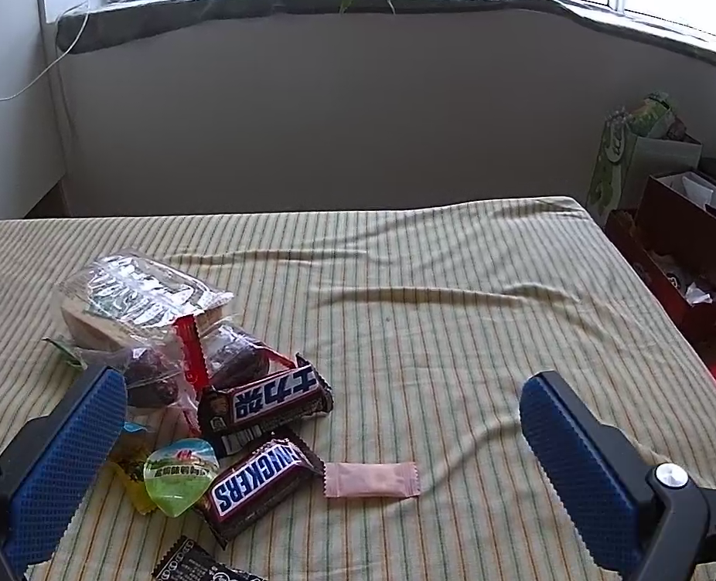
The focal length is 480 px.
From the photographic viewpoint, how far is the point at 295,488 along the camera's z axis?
233 millimetres

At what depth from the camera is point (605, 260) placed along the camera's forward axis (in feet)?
1.30

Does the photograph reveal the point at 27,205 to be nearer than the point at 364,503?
No

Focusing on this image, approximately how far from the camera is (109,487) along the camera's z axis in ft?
0.72

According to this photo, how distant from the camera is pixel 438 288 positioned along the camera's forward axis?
0.36 metres

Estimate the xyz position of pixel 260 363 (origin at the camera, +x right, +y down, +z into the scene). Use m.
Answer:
(-0.057, 0.044, 0.275)

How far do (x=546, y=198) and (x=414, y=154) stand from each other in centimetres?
39.8

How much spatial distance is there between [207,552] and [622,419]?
0.815 feet

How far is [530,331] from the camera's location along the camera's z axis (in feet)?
1.10

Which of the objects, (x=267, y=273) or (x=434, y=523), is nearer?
(x=434, y=523)

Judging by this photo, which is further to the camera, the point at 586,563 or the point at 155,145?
the point at 155,145

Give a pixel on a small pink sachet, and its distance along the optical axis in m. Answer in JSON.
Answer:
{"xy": [369, 480], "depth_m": 0.236}

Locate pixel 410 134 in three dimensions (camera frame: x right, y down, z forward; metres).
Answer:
(0.096, -0.277, 0.815)

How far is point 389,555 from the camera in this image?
0.677ft

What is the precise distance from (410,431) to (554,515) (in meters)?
0.10

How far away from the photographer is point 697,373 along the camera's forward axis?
0.935ft

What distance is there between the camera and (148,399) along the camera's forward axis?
0.23 m

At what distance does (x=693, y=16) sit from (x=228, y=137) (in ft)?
6.13
